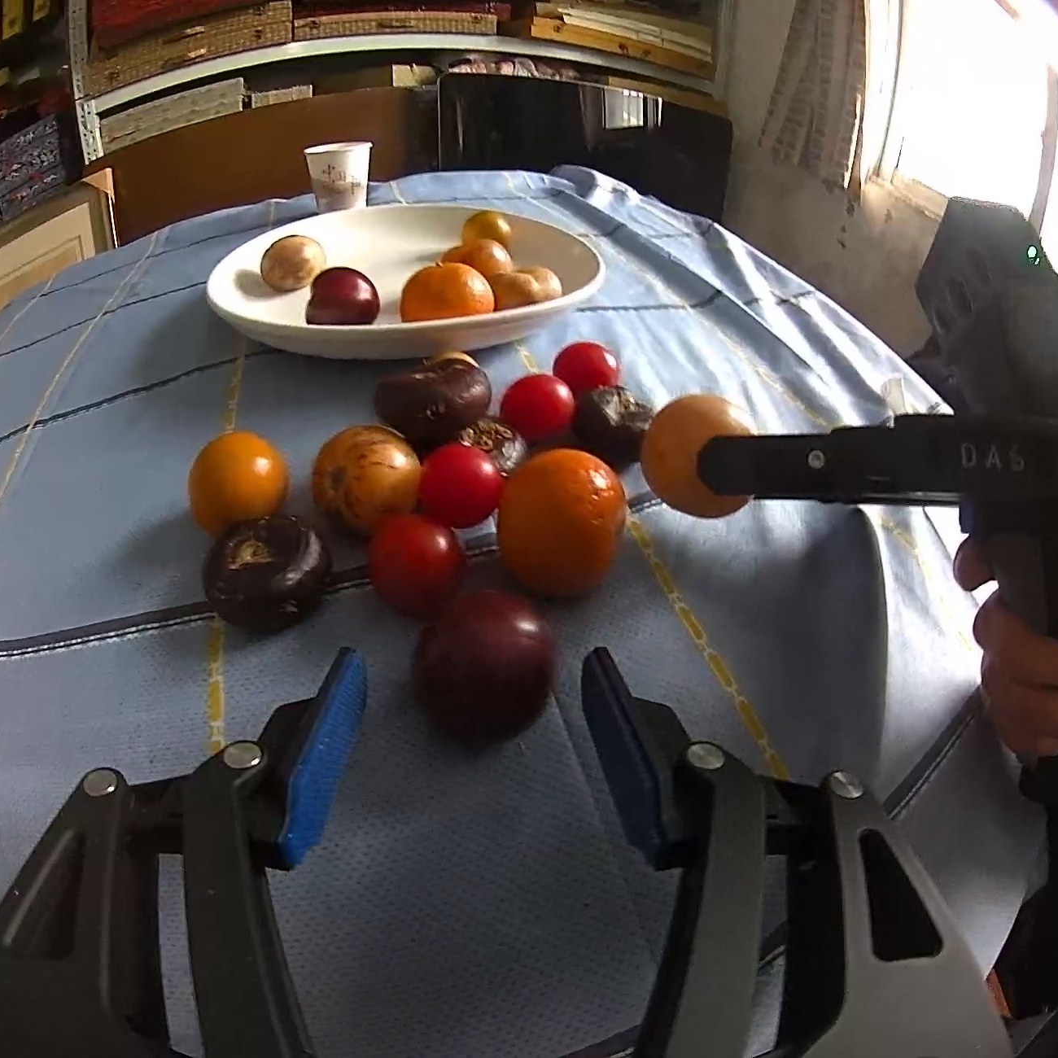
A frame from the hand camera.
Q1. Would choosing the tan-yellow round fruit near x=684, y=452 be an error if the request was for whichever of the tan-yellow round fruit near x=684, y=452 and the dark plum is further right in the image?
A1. no

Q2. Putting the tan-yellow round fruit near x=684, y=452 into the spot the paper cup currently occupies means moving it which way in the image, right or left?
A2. left

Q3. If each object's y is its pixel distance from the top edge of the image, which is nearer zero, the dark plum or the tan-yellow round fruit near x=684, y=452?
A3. the tan-yellow round fruit

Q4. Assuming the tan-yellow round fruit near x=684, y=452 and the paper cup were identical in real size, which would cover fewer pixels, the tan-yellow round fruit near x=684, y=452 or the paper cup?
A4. the paper cup

